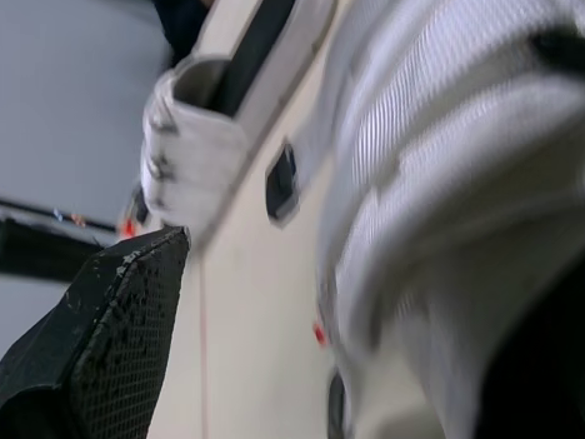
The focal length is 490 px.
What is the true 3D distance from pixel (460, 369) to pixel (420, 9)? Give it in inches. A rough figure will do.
2 inches
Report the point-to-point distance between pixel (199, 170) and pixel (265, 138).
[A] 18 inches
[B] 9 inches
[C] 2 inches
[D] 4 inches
[C]
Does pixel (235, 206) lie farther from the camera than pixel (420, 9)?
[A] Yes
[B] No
[A]
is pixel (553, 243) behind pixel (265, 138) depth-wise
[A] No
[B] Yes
[A]
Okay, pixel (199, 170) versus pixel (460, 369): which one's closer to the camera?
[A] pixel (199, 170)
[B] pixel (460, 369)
[B]
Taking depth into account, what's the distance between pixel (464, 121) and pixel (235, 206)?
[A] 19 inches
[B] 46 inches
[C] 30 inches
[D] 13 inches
[D]
